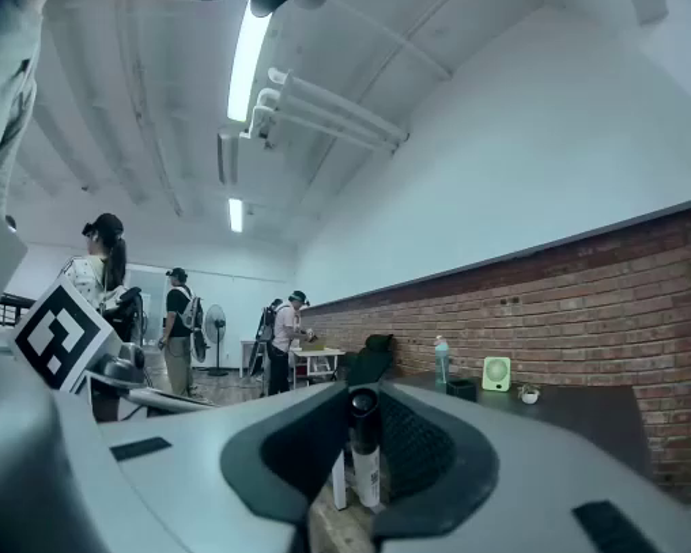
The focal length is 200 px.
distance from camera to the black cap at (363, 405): 10cm.
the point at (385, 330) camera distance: 194cm.
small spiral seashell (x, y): Not in this picture.
